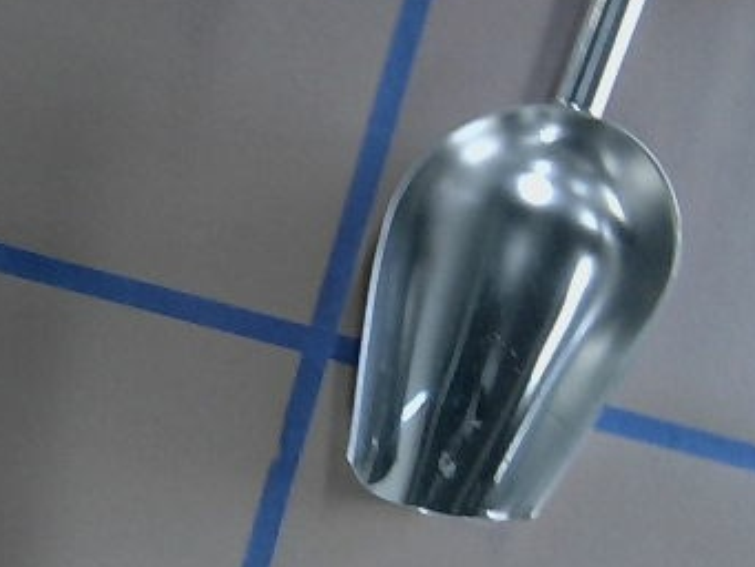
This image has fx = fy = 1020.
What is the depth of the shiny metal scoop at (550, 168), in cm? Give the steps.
Physical span ≈ 7.8 cm
Edge pixels: (466, 124), (680, 236)
Apparent span = √((680 - 466)² + (236 - 124)²) = 242 px
Depth = focal length × physical span / apparent span = 1020 × 7.8 / 242 = 32.9 cm
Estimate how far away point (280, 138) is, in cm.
36.7
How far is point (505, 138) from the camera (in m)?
0.331
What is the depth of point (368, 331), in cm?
35.2
